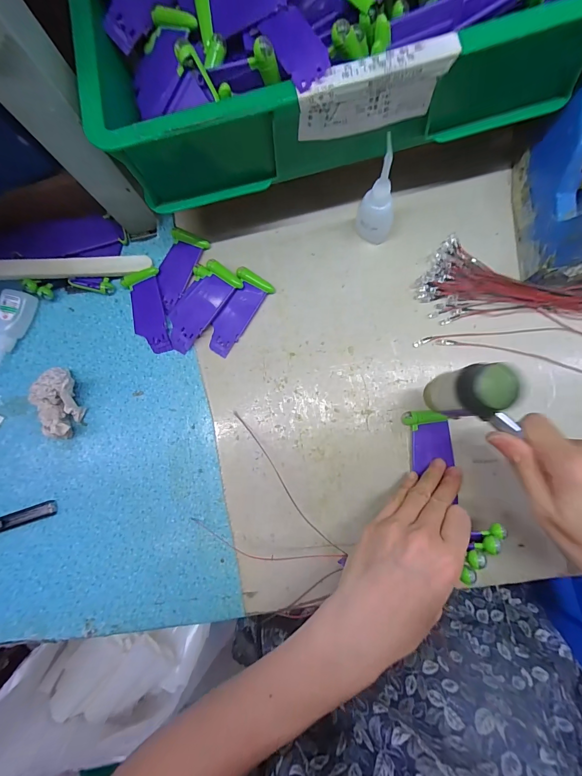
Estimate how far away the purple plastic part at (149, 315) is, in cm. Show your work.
Edges: (140, 271), (156, 353)
Actual size ≈ 8.9 cm
Apparent size = √((156 - 140)² + (353 - 271)²) = 84 px
Focal length ≈ 330 px
Distance = focal length × actual size / apparent size = 330 × 8.9 / 84 = 35.0 cm
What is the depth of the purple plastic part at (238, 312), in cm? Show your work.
Edges: (262, 278), (209, 348)
Actual size ≈ 9.1 cm
Apparent size = √((262 - 209)² + (348 - 278)²) = 88 px
Distance = focal length × actual size / apparent size = 330 × 9.1 / 88 = 34.1 cm
